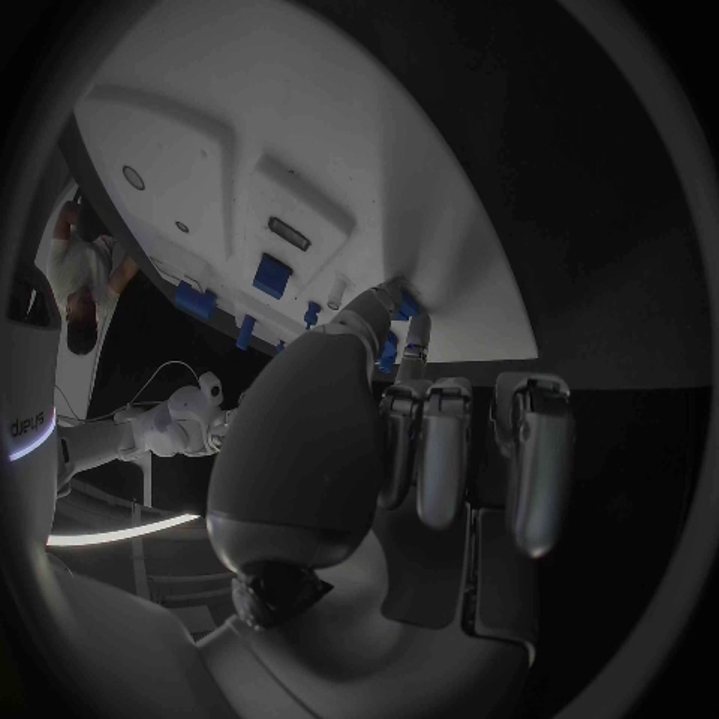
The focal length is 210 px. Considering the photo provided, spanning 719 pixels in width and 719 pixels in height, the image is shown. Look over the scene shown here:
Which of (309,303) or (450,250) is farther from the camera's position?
(309,303)

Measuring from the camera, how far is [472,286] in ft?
0.340

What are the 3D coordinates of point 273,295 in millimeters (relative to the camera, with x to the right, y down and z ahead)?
(-62, -35, 131)

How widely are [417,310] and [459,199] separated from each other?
3.01 inches

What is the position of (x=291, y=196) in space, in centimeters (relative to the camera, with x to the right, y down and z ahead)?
(-3.1, -5.7, 7.5)

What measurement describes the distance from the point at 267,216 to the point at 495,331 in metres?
0.159

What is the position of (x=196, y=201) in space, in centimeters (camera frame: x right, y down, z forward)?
(-9.8, -7.5, 8.2)

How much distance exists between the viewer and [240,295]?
0.214 metres

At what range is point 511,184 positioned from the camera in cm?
5.4

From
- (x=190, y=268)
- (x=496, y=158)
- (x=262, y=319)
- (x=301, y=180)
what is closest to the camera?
(x=496, y=158)

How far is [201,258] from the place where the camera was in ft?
0.525

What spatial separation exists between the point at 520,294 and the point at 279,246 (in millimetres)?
146

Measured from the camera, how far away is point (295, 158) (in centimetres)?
6.6

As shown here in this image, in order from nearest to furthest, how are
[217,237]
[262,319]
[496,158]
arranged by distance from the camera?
1. [496,158]
2. [217,237]
3. [262,319]

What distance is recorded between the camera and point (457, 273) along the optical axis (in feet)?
0.326

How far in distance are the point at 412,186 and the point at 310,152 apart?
4.2cm

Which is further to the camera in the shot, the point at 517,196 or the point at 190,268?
the point at 190,268

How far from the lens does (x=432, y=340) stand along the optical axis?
177mm

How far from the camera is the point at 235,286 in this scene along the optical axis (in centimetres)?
20.7

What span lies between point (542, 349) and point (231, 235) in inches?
10.07

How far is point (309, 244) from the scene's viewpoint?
102 millimetres

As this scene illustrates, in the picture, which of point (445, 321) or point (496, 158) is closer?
point (496, 158)

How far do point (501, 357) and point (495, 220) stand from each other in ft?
0.395
